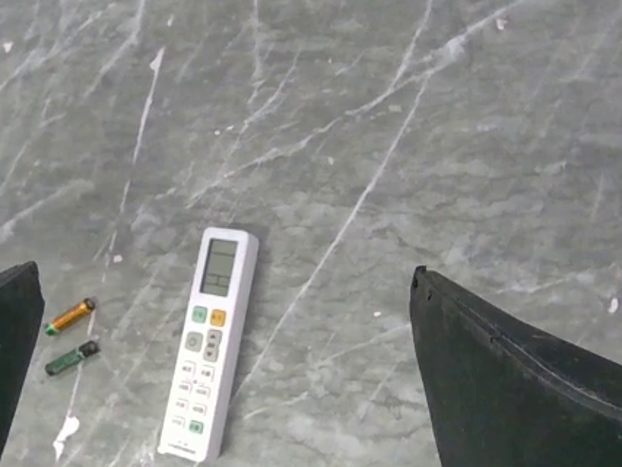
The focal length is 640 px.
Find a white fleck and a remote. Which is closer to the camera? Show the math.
White fleck: at (69, 429), depth ≈ 46.1 cm
Remote: at (202, 380), depth ≈ 40.6 cm
Comparison: 40.6 < 46.1
Closer: remote
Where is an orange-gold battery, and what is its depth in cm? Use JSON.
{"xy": [82, 310], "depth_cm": 47.5}
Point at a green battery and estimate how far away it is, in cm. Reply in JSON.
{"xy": [69, 358], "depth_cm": 46.9}
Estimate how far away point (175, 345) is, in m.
0.44
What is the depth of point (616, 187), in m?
0.36
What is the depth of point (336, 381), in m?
0.39
